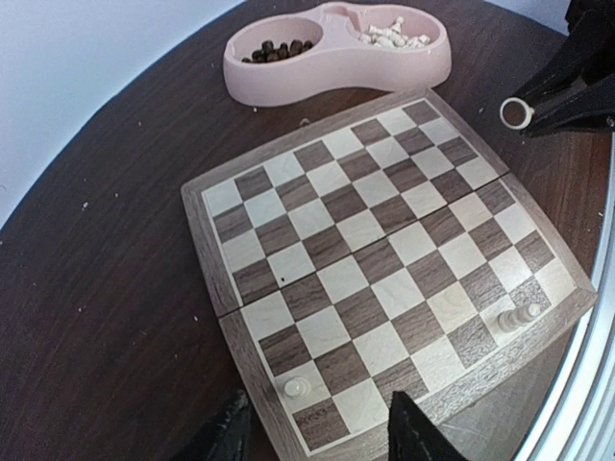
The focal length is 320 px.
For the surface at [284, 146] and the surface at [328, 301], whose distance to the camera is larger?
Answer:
The surface at [284, 146].
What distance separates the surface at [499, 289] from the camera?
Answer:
22.0 centimeters.
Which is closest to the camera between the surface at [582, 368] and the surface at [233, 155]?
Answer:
The surface at [582, 368].
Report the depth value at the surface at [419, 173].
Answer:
27.2 centimeters.
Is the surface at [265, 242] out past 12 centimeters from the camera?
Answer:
Yes.
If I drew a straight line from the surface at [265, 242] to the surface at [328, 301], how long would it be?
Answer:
7.1 centimeters.
